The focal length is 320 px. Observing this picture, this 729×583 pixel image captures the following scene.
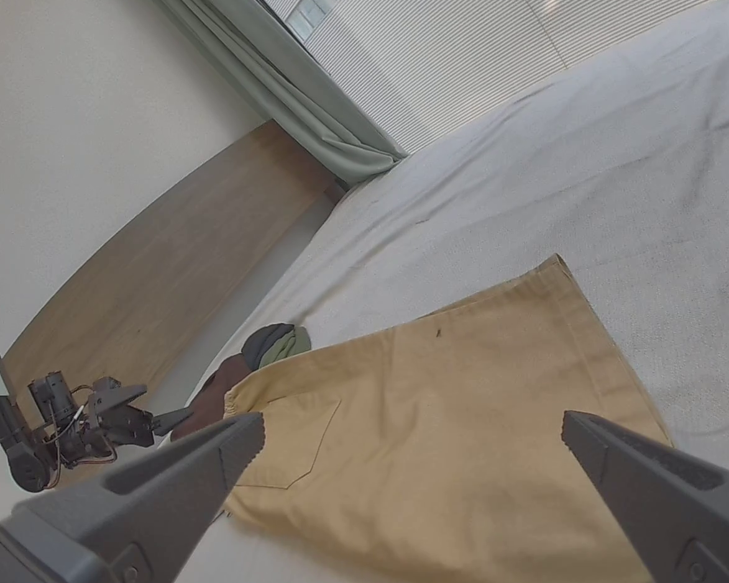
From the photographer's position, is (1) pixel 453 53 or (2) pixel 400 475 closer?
(2) pixel 400 475

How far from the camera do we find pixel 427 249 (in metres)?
0.489

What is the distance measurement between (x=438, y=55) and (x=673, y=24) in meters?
0.772

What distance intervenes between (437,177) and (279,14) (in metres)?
1.069

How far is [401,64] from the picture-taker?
40.74 inches

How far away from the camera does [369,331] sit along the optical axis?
446 millimetres

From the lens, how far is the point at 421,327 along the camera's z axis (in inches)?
13.03

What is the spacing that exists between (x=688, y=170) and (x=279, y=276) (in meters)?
1.148

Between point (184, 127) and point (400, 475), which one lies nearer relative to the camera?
point (400, 475)

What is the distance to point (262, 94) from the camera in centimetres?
111.4

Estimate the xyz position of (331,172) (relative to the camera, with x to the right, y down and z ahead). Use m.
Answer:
(-0.156, -0.528, 1.386)

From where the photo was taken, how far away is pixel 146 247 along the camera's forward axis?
912 mm

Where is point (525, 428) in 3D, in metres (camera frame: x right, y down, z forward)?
(0.102, 0.092, 0.187)

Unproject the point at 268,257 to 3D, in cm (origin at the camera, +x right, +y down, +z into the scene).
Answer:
(-35.1, -11.9, 115.8)

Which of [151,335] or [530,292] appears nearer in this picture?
[530,292]

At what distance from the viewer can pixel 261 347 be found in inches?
23.25

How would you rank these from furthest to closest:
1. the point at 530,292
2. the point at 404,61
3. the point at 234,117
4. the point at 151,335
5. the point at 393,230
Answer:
the point at 234,117 > the point at 404,61 > the point at 151,335 > the point at 393,230 > the point at 530,292

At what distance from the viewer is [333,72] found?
115.2cm

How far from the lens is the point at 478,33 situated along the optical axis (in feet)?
2.727

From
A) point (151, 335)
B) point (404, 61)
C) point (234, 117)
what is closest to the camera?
point (151, 335)

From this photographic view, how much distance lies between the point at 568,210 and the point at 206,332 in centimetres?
101.2

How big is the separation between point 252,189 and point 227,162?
141 millimetres

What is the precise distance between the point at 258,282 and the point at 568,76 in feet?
3.753
